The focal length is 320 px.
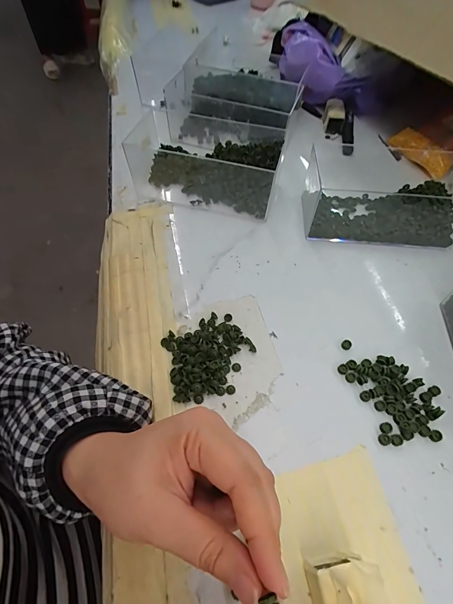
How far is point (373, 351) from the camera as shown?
0.295 m

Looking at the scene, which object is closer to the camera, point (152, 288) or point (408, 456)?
point (408, 456)

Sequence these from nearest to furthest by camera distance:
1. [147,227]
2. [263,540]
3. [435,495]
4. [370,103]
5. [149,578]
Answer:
1. [263,540]
2. [149,578]
3. [435,495]
4. [147,227]
5. [370,103]

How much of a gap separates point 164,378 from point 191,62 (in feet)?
1.566

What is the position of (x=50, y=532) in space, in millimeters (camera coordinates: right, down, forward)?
(-154, 201, 278)

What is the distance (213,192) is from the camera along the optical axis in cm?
40.4

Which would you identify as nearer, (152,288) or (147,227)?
(152,288)

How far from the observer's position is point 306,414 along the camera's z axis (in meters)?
0.266

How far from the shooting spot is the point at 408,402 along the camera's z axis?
269mm

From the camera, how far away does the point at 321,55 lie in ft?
1.597

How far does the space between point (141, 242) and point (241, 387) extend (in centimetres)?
19.6

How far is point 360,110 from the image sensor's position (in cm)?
53.4

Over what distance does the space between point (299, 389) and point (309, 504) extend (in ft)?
0.278

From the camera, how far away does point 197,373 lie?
0.892ft

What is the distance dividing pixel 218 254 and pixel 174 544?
26.9cm

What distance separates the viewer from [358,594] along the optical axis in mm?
178

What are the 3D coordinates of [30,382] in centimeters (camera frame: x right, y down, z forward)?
(-15.3, 6.3, 24.7)

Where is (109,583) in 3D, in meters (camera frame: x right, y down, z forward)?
(-0.075, 0.182, 0.205)

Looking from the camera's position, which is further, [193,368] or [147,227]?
[147,227]

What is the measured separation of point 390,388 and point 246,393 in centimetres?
12.4

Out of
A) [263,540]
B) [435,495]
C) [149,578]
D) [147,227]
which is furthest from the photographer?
[147,227]

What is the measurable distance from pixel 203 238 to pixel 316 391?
0.207 metres

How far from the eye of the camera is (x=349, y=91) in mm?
527
